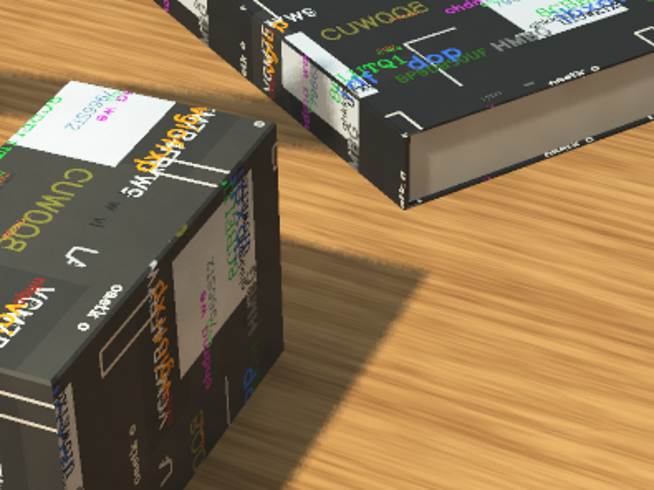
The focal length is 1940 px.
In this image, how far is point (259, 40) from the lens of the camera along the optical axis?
0.672 metres

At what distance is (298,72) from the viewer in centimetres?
65.3

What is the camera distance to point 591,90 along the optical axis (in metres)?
0.641

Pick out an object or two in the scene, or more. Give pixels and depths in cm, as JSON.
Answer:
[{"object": "book", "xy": [421, 25], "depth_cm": 66.2}, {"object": "box", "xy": [72, 336], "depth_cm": 43.8}]

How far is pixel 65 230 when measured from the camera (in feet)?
1.553

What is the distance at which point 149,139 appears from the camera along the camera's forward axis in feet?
1.667

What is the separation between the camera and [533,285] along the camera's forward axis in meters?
0.584

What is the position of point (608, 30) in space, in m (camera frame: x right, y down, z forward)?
(0.095, -0.072, 0.657)

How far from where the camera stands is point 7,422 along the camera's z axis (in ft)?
1.434

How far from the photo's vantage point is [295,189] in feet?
2.067
